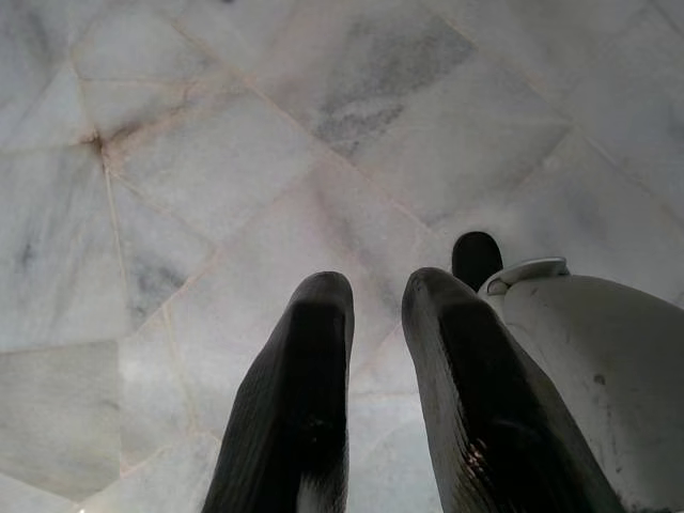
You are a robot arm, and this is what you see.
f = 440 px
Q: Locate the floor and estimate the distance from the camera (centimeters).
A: x=214, y=161, 68.3 centimeters
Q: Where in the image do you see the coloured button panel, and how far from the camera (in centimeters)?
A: can't see any coloured button panel
